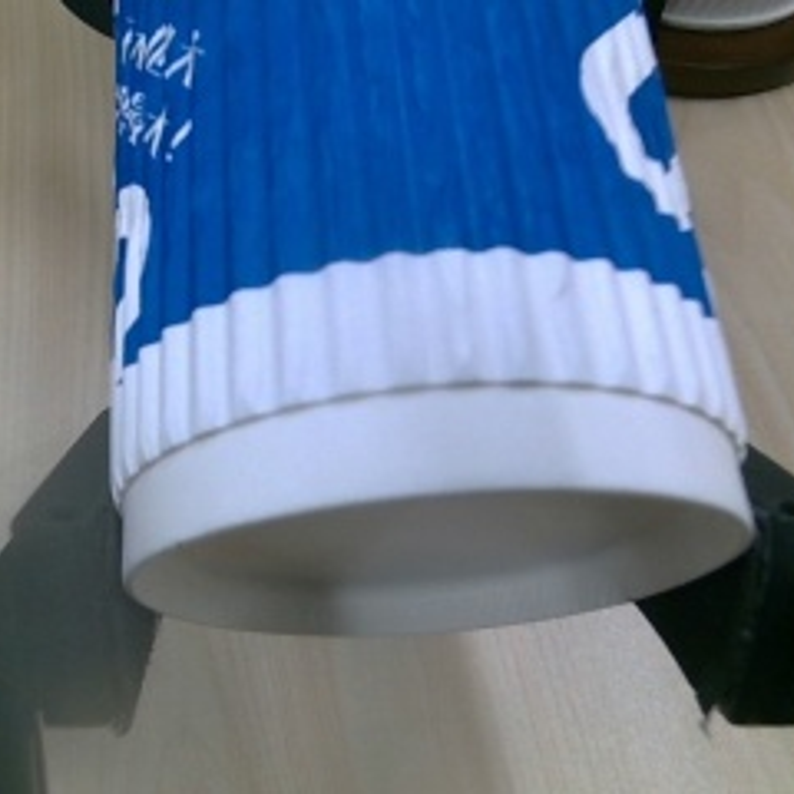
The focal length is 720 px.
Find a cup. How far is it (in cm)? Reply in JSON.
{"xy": [428, 444], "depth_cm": 5.3}
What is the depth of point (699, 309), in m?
0.064
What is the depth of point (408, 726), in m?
0.158
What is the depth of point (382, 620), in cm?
8.9
